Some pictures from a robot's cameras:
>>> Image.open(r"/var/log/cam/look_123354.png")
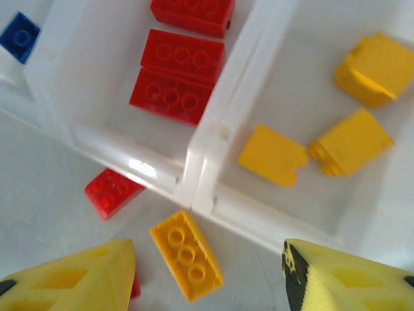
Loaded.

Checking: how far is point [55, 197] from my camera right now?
239mm
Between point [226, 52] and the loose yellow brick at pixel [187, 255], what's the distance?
172mm
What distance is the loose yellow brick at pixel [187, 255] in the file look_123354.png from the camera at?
198mm
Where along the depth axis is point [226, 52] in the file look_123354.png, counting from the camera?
219mm
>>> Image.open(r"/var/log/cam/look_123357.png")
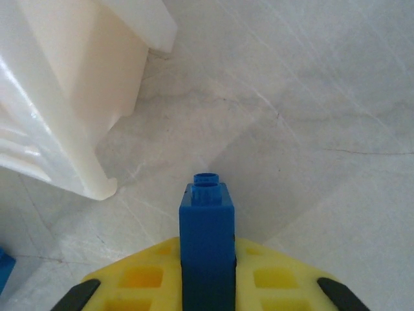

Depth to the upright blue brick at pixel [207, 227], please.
71mm
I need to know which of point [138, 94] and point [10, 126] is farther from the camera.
Point [138, 94]
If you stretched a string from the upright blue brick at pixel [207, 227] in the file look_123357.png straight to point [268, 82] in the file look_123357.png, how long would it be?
58mm
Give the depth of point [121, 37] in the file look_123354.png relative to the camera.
204mm
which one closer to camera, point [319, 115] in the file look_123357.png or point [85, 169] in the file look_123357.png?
Point [85, 169] in the file look_123357.png
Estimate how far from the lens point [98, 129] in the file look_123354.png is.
198mm
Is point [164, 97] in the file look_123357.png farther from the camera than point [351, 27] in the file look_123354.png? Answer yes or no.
No
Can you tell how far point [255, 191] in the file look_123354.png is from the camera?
210mm
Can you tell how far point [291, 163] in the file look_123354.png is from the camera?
176mm
